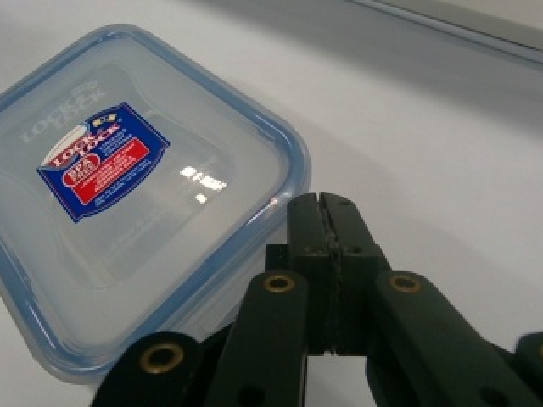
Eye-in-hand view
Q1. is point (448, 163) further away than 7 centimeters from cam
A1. Yes

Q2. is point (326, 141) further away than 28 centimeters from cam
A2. No

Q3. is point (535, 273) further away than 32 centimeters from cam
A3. No

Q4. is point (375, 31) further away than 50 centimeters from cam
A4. No

